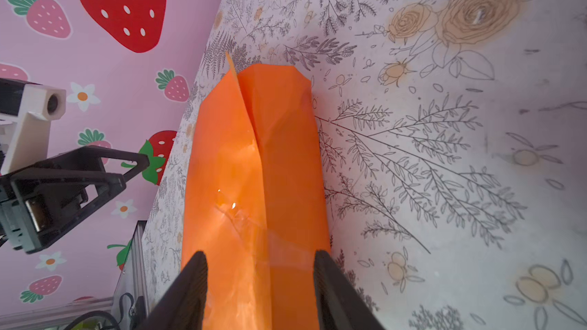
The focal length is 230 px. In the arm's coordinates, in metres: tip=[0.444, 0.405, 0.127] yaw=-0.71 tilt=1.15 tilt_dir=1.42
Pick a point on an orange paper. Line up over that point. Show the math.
Orange paper: at (255, 165)
Spot straight below the gripper: (384, 259)
Gap right in the image ≈ -0.045 m
Gap up in the image ≈ 0.057 m
Image right, in the arm's axes = (cos(yaw), sin(yaw)) = (cos(-0.71), sin(-0.71)) = (0.758, -0.652)
Image up, in the arm's axes = (-sin(yaw), cos(yaw)) = (0.652, 0.758)
Move = gap right × image right + gap up × image up = -0.045 × (0.758, -0.652) + 0.057 × (0.652, 0.758) = (0.003, 0.073) m
New position = tip + move = (0.444, 0.405) + (0.003, 0.073) = (0.447, 0.478) m
Length of the move = √(0.003² + 0.073²) = 0.073 m
Lined up before the move (within 0.02 m)? 0.073 ≥ 0.02, so no
